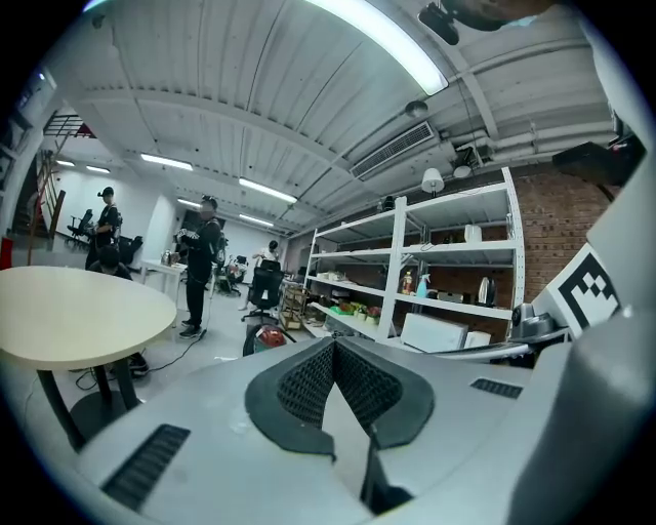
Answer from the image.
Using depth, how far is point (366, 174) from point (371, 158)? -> Approx. 34 centimetres
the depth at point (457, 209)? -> Approx. 112 centimetres
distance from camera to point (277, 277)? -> Approx. 252 centimetres
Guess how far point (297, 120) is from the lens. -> Approx. 154 centimetres
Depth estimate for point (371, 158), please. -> Approx. 176 centimetres
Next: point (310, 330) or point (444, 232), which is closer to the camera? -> Point (444, 232)
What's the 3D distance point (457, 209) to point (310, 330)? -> Approx. 251 centimetres
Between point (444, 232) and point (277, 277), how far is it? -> Approx. 251 centimetres
